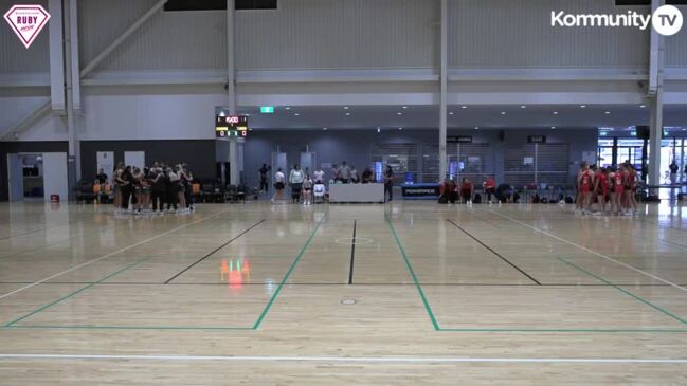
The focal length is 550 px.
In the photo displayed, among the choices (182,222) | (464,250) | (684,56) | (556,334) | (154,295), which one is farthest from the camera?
(684,56)

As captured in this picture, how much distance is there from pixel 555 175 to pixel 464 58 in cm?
1157

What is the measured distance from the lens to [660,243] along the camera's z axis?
10758 mm

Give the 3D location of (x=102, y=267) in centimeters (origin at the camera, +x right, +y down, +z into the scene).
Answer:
(-371, 114, 840)

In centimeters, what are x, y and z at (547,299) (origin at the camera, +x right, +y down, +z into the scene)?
(236, 124, 632)

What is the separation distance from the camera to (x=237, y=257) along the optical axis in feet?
30.2

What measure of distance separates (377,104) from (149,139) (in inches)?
385

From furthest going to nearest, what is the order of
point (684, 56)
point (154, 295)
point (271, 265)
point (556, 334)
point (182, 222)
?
point (684, 56) > point (182, 222) > point (271, 265) > point (154, 295) > point (556, 334)

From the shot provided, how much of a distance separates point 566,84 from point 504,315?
759 inches

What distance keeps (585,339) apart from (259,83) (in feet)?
64.5

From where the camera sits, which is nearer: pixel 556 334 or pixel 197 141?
pixel 556 334

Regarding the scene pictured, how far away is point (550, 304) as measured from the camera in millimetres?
6121

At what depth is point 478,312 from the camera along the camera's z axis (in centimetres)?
579

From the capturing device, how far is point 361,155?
30.6 m

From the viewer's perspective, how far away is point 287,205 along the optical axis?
21.1m

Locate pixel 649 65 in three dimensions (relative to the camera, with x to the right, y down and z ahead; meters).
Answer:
(12.30, -5.15, 21.98)

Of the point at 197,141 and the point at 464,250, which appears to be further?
the point at 197,141

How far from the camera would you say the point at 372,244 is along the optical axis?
10680 mm

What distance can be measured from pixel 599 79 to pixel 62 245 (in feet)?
67.0

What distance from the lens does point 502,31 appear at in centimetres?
2239

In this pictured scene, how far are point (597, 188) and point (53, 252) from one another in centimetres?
1445

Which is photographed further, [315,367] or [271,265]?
[271,265]

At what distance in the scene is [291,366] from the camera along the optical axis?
4254 millimetres
